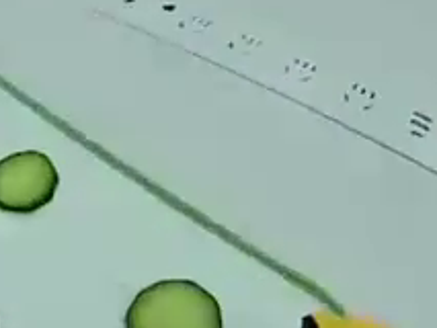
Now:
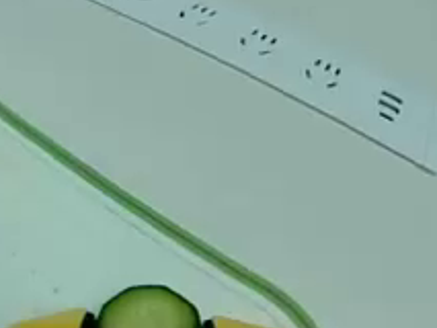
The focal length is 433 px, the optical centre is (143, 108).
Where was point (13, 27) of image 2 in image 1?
[77, 58]
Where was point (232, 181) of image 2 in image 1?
[279, 195]
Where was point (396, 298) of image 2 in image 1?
[426, 298]
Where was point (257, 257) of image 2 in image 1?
[301, 260]
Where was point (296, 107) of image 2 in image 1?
[336, 129]
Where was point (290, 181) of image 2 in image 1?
[330, 195]
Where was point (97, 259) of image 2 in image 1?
[161, 260]
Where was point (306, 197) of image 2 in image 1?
[345, 209]
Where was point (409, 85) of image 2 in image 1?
out of view
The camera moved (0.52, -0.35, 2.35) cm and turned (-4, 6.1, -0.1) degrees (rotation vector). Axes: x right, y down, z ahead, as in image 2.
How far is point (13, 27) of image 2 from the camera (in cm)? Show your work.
Same point in image 1: (77, 58)
Lens distortion: too large to triangulate
Depth by eye ~ 24.2 cm
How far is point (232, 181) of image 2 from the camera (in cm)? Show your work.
Same point in image 1: (279, 195)
Lens distortion: too large to triangulate
Depth by eye ~ 17.3 cm
